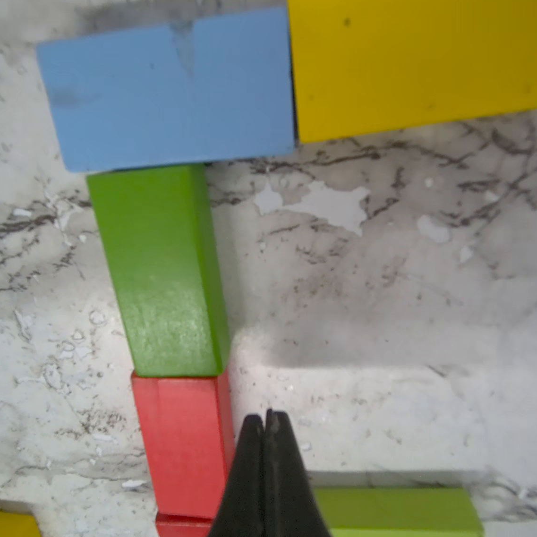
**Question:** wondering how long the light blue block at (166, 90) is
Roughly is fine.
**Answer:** roughly 2 inches

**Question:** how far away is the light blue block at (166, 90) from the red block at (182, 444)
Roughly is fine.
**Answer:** roughly 4 inches

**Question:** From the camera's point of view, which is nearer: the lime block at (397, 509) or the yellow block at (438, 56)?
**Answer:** the yellow block

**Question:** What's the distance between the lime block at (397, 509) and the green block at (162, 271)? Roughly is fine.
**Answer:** roughly 5 inches

